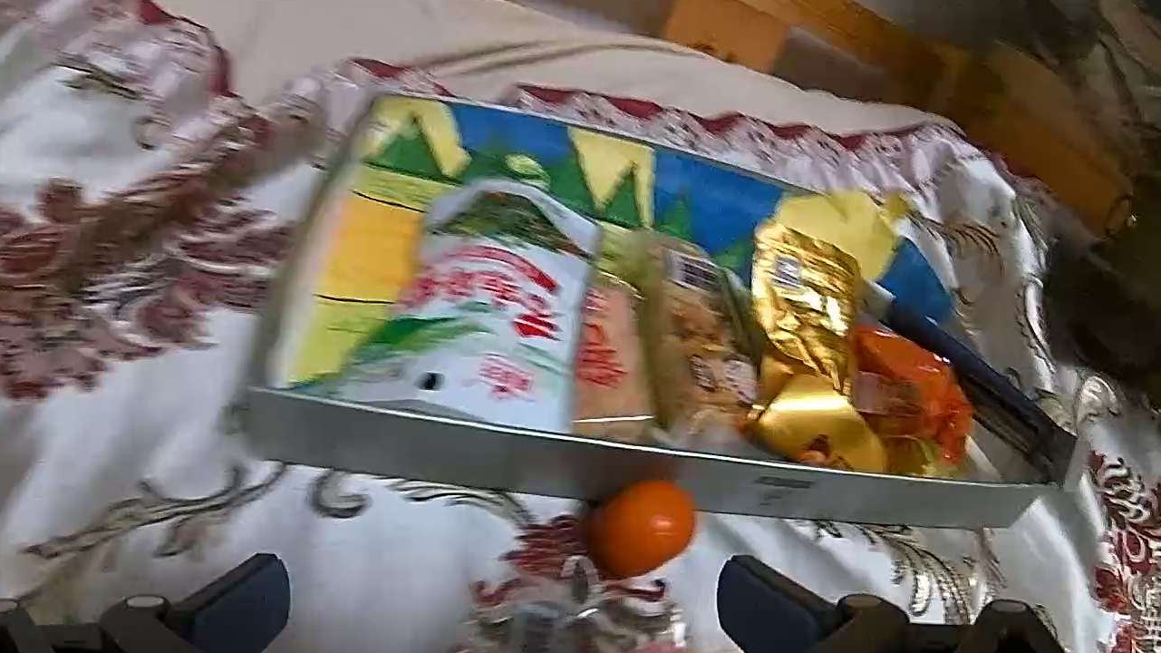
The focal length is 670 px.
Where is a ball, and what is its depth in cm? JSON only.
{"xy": [643, 527], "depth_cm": 20.2}
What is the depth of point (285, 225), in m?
0.30
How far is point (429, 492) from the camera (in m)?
0.21
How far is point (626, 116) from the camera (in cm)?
44.1
